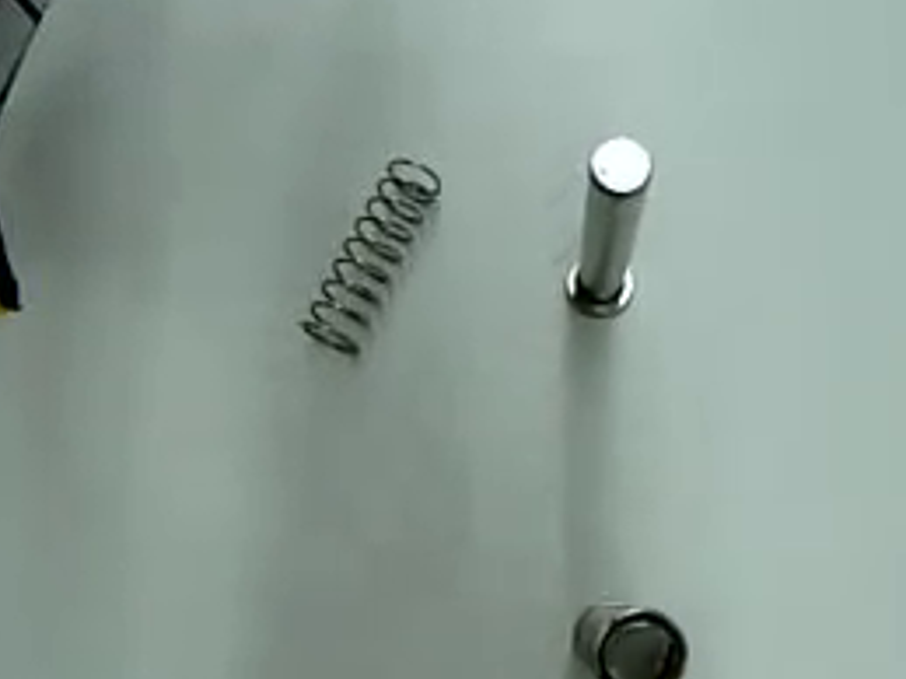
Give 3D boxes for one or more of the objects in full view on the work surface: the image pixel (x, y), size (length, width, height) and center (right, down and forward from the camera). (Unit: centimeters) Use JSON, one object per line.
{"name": "metal cylinder", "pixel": [599, 285], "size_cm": [1.4, 1.2, 5.9], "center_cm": [3.3, -2.0, 15.8]}

